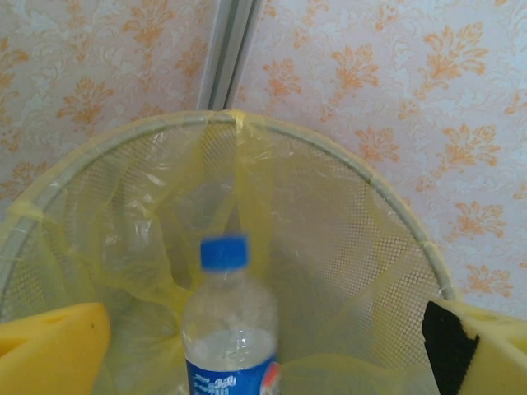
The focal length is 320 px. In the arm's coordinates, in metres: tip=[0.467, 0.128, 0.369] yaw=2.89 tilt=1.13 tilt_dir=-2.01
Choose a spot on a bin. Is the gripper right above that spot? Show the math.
Bin: pixel (362, 169)
Where the gripper would land: (197, 374)
Offset right in the picture ≈ 0.107 m
Offset up in the picture ≈ 0.143 m
Picture right, in the arm's axes = (cos(yaw), sin(yaw)) = (cos(2.89), sin(2.89)) = (-0.969, 0.249)
Picture up, in the arm's axes = (-sin(yaw), cos(yaw)) = (-0.249, -0.969)
Move = offset right × picture right + offset up × picture up = 0.107 × (-0.969, 0.249) + 0.143 × (-0.249, -0.969) = (-0.139, -0.112) m
Target = tip + move = (0.467, 0.128) + (-0.139, -0.112) = (0.328, 0.016) m
Distance to move = √((-0.139)² + (-0.112)²) = 0.179 m
Lined up (within 0.02 m)? 0.179 ≥ 0.02, so no
